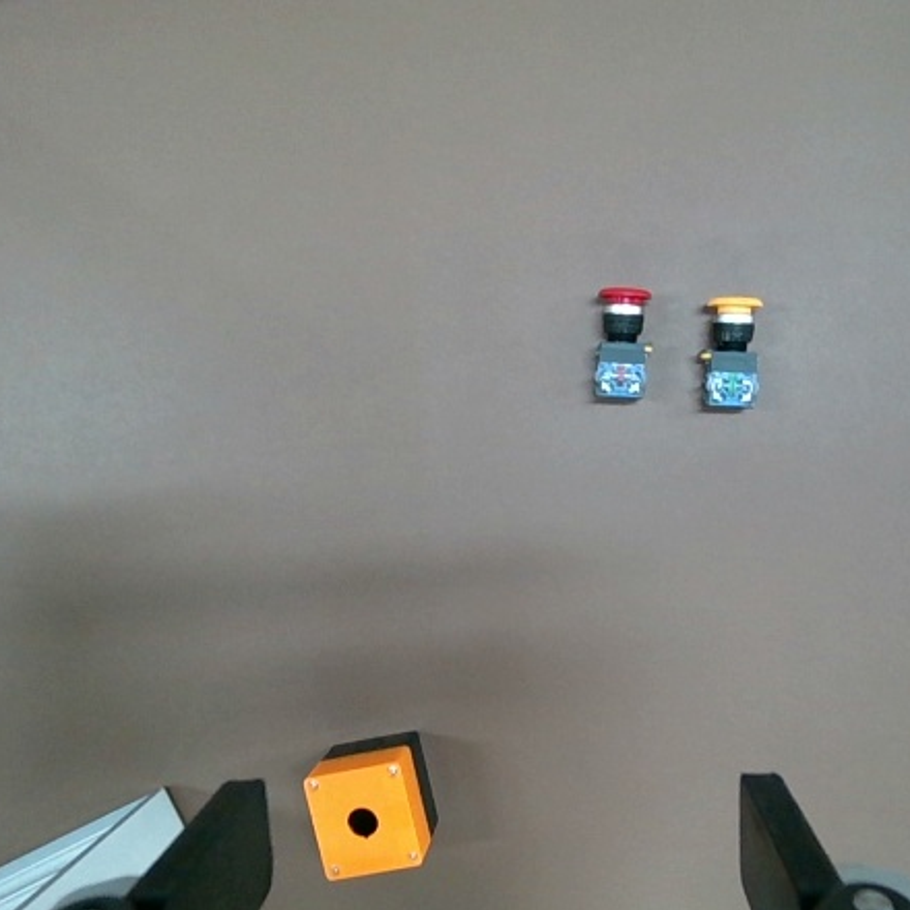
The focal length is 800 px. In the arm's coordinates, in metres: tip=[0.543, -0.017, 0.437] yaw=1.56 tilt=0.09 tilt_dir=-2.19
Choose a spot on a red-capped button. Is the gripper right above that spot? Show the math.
Red-capped button: pixel (615, 294)
Spot straight below the gripper: (579, 540)
Error right in the image ≈ 0.028 m
Error up in the image ≈ 0.176 m
Image right, in the arm's axes = (cos(yaw), sin(yaw)) = (cos(1.56), sin(1.56)) = (0.011, 1.000)
Image up, in the arm's axes = (-sin(yaw), cos(yaw)) = (-1.000, 0.011)
Move = error right × image right + error up × image up = 0.028 × (0.011, 1.000) + 0.176 × (-1.000, 0.011) = (-0.176, 0.030) m
Goal = tip + move = (0.543, -0.017) + (-0.176, 0.030) = (0.367, 0.013) m
Length of the move = √((-0.176)² + 0.030²) = 0.179 m
Lined up (within 0.02 m)? 0.179 ≥ 0.02, so no
